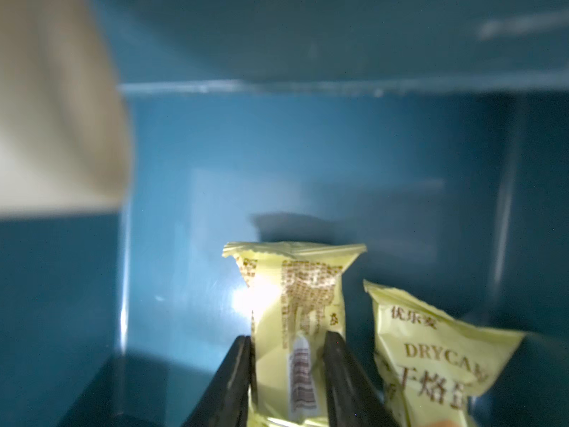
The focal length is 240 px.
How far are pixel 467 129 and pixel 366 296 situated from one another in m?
0.08

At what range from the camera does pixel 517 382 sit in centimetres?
8.8

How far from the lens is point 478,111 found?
0.319ft

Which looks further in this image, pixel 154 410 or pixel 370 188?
pixel 154 410

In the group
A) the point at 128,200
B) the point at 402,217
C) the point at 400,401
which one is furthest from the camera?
the point at 128,200

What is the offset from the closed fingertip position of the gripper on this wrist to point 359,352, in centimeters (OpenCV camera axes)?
(3.4, 1.0, 1.5)

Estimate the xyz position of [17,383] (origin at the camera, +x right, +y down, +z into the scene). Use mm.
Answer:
(-102, 61, 93)

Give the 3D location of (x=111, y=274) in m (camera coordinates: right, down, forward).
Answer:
(-0.092, 0.030, 0.128)

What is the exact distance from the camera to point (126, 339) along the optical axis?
0.442 ft

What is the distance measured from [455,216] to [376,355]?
61 mm

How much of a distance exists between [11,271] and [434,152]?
0.559ft

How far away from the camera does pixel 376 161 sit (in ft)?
0.35

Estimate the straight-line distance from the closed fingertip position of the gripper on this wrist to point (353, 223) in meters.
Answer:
0.06

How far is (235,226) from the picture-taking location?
0.395ft

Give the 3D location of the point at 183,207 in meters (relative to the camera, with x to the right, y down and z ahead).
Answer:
(-0.053, -0.003, 0.125)

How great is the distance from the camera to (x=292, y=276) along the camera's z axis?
86 mm

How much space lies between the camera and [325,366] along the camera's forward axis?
85mm

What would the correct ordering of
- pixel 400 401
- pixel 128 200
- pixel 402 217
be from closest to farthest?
pixel 400 401 < pixel 402 217 < pixel 128 200

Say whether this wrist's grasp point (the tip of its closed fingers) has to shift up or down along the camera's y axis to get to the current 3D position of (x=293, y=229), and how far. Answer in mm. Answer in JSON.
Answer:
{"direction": "up", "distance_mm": 42}

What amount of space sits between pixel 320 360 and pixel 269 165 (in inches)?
3.11

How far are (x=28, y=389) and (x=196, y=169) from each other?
107 mm

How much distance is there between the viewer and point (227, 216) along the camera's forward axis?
121 mm

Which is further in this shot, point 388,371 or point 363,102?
point 363,102

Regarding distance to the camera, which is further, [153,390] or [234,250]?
[153,390]

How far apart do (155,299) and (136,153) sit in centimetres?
7.4

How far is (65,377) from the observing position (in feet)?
0.36

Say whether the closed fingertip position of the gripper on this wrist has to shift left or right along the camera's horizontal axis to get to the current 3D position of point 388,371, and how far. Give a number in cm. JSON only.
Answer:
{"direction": "right", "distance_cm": 3.4}
